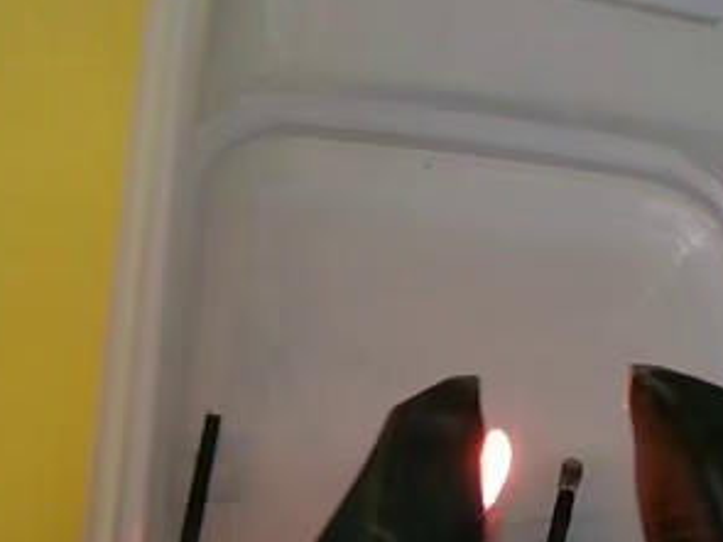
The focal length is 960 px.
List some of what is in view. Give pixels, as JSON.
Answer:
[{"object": "clear plastic tray", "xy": [501, 35]}]

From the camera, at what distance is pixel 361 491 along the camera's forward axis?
75mm

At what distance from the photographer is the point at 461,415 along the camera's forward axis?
0.083m

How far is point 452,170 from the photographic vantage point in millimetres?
216

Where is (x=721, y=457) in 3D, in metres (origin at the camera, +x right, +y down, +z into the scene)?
(0.029, 0.015, 0.075)

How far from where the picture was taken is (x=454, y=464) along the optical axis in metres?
0.077

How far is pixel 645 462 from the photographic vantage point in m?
0.092

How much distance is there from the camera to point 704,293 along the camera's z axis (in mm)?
212

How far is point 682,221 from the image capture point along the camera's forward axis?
22.1cm

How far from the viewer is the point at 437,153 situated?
0.217 meters
